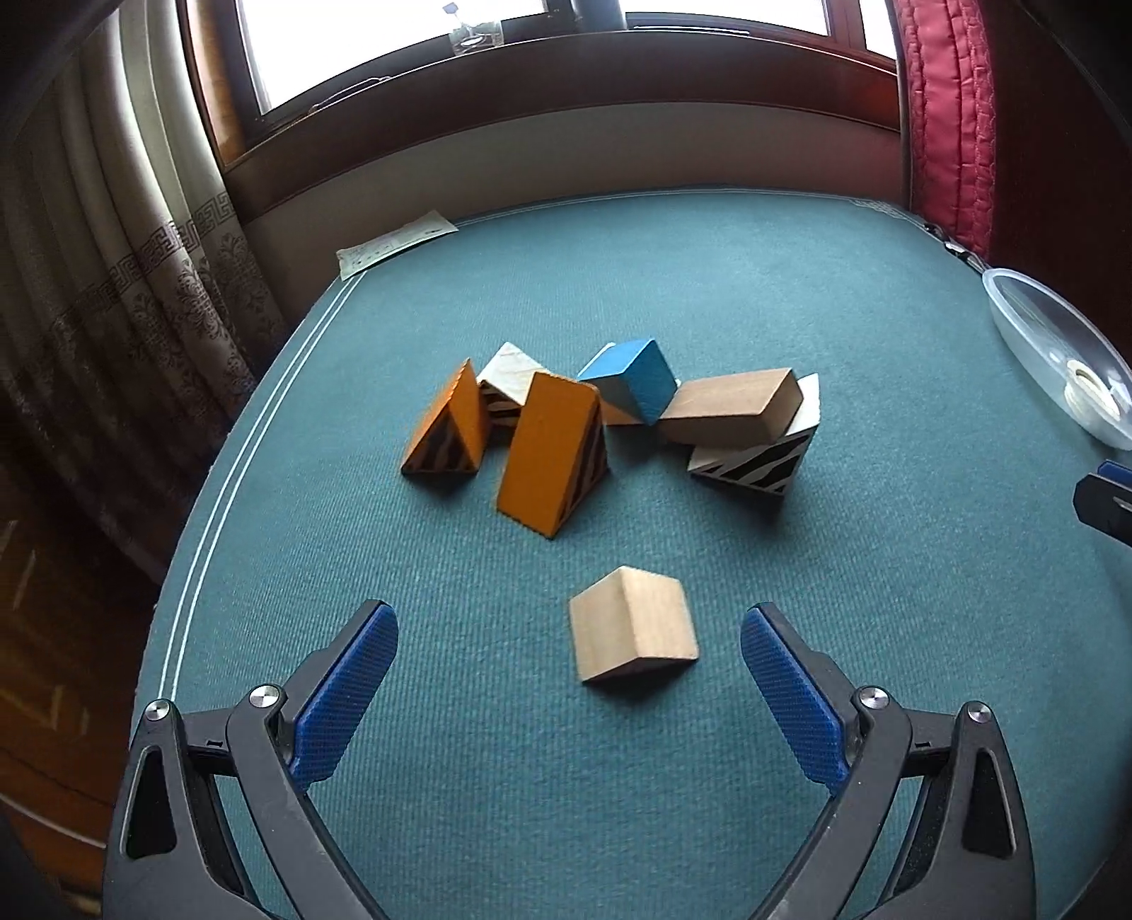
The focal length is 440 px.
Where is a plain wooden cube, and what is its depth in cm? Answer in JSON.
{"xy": [630, 624], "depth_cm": 12.0}
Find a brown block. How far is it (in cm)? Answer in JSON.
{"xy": [736, 410], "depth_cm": 14.3}
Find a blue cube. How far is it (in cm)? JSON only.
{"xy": [630, 375], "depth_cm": 16.8}
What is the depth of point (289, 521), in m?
0.19
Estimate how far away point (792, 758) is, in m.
0.10
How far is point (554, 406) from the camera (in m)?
0.16
